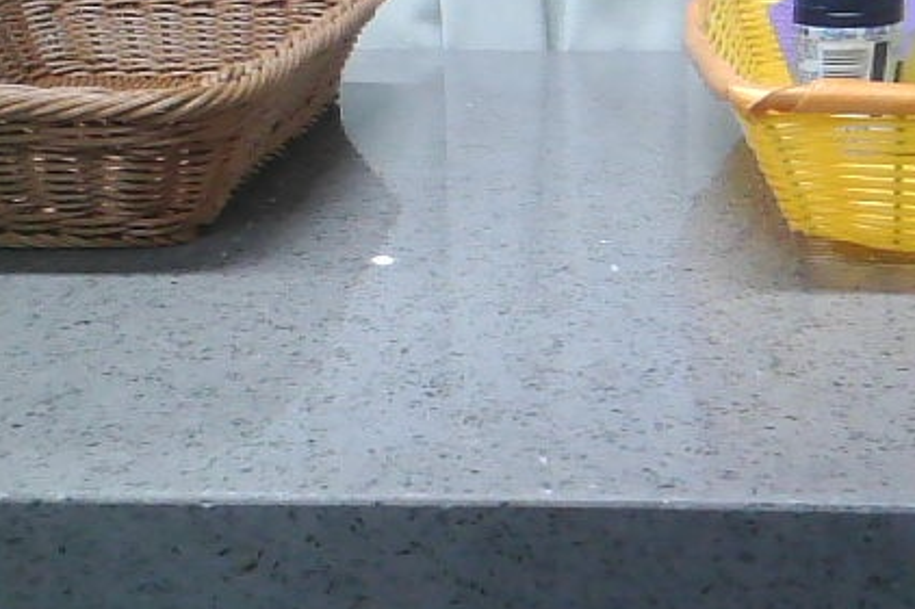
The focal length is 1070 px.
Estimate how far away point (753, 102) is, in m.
0.33
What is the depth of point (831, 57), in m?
0.47
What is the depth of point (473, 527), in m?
0.26
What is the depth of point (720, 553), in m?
0.26
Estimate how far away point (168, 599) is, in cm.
26.4
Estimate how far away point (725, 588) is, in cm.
25.9
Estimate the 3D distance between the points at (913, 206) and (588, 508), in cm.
17.6
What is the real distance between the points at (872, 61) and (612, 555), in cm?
30.9
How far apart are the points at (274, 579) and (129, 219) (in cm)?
19.2
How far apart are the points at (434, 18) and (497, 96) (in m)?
0.08
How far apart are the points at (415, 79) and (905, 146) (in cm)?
57.8
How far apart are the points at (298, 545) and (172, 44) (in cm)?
50.0
